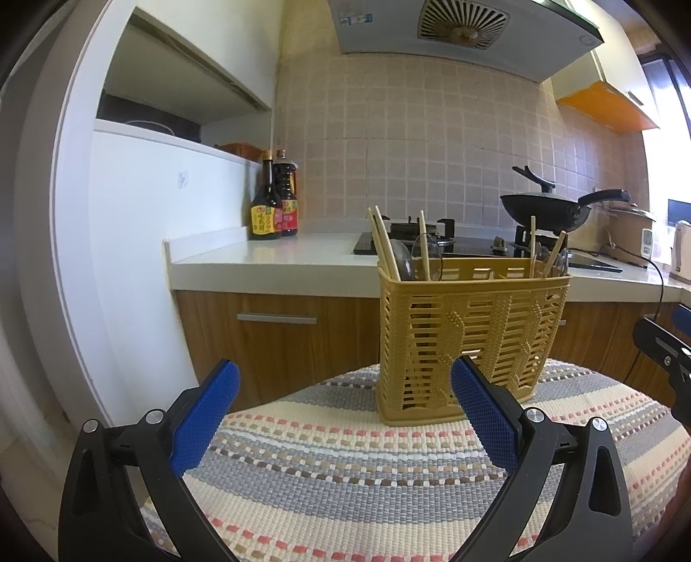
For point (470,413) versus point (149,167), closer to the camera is point (470,413).
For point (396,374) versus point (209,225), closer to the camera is point (396,374).
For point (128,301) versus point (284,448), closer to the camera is point (284,448).
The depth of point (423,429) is 0.220 metres.
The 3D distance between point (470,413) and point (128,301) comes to 0.469 metres.
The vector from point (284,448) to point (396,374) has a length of 0.121 metres.
